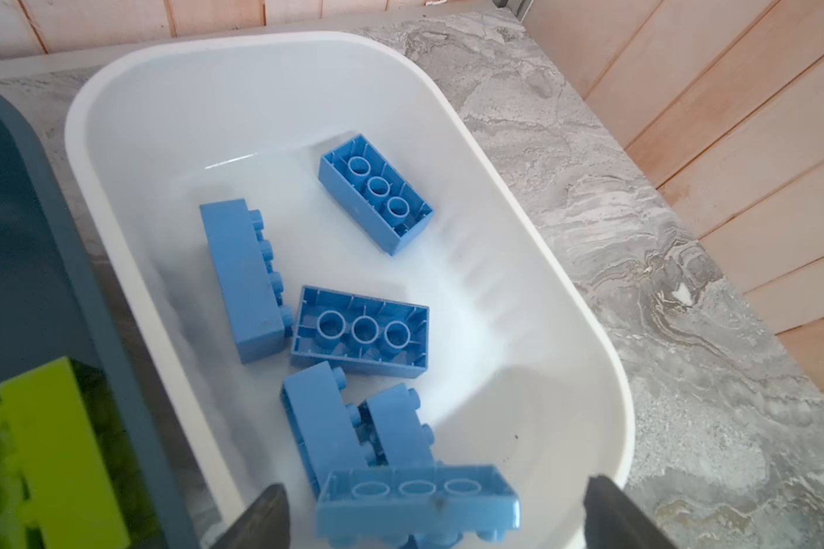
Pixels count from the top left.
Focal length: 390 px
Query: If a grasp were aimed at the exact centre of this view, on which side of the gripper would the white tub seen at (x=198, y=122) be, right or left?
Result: left
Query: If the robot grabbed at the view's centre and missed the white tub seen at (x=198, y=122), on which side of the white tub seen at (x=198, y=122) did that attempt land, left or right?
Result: right
